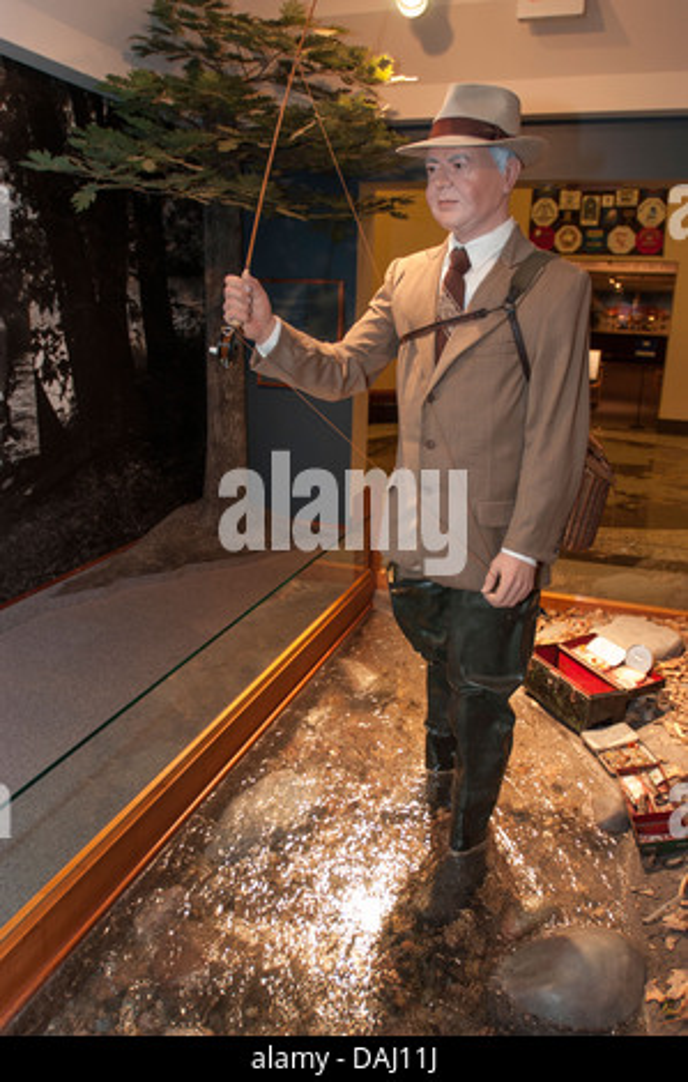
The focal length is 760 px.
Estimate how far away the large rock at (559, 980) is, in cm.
161.4
